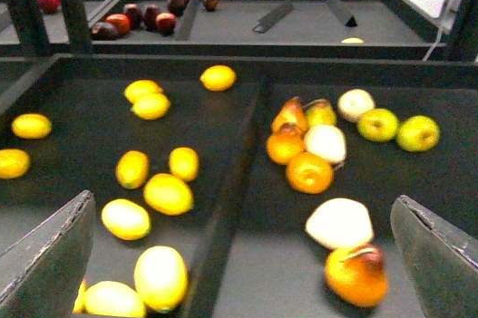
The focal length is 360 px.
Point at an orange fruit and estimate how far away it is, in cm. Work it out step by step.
Pixel: (308, 171)
Endpoints: (293, 158), (325, 190)
Apparent size = sqrt((325 - 293)**2 + (190 - 158)**2) = 45 px
Actual size ~ 8.0 cm
Distance from the camera = focal length * actual size / apparent size = 360 * 8.0 / 45 = 64.0 cm
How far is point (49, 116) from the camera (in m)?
0.894
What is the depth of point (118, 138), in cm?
82.1
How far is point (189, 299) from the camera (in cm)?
45.0
